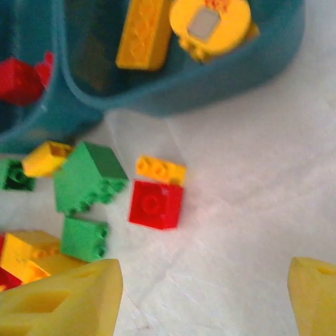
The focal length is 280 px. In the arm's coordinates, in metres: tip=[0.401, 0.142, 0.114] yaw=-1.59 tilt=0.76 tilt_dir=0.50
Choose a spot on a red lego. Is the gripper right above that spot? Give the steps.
Red lego: pixel (157, 205)
Where the gripper would land: (266, 247)
Offset right in the image: about -0.071 m
Offset up in the image: about 0.029 m
Image right, in the arm's axes = (cos(yaw), sin(yaw)) = (cos(-1.59), sin(-1.59)) = (-0.019, -1.000)
Image up, in the arm's axes = (-sin(yaw), cos(yaw)) = (1.000, -0.019)
Move = offset right * image right + offset up * image up = -0.071 * (-0.019, -1.000) + 0.029 * (1.000, -0.019) = (0.030, 0.070) m
Goal = tip + move = (0.401, 0.142) + (0.030, 0.070) = (0.431, 0.212) m
Distance to move = sqrt(0.030^2 + 0.070^2) = 0.076 m
Lined up (within 0.02 m)? 0.076 >= 0.02, so no
